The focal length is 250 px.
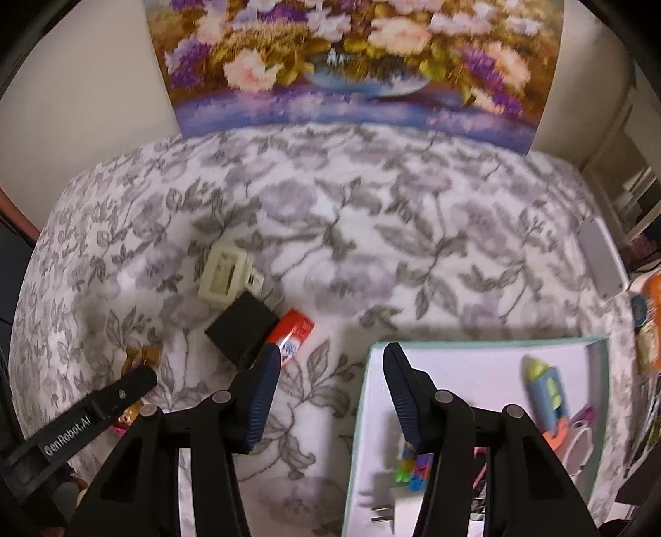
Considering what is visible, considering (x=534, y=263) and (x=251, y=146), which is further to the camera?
(x=251, y=146)

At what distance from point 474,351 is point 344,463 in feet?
0.459

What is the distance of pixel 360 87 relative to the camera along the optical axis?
0.260 meters

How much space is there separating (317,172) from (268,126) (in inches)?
5.58

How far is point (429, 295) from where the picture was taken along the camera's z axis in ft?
0.688

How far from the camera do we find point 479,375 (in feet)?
0.583

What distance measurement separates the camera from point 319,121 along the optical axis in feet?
1.022

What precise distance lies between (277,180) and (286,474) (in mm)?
293

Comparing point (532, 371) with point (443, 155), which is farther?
point (443, 155)

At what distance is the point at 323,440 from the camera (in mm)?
170

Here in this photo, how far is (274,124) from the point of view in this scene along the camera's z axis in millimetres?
318

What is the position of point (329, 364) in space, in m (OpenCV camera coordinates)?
(0.000, 0.063, 0.194)

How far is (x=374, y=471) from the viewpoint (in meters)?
0.156

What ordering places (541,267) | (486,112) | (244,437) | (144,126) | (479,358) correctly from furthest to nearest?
(144,126), (486,112), (541,267), (479,358), (244,437)

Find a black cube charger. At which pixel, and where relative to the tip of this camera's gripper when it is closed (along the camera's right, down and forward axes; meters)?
(241, 332), offset (-0.067, 0.000, 0.050)

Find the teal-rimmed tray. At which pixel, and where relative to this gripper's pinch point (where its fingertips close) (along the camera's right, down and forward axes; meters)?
[363,397], offset (0.024, 0.045, 0.040)

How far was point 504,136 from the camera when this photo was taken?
0.271 metres

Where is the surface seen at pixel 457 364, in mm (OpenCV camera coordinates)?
(105, 66, 183)

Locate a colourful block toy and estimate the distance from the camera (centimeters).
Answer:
(413, 467), 13.2 centimeters

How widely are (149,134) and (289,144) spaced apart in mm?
339

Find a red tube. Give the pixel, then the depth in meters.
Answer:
(290, 336), 0.182 meters

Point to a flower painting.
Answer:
(351, 62)

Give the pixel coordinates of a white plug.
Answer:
[397, 507]
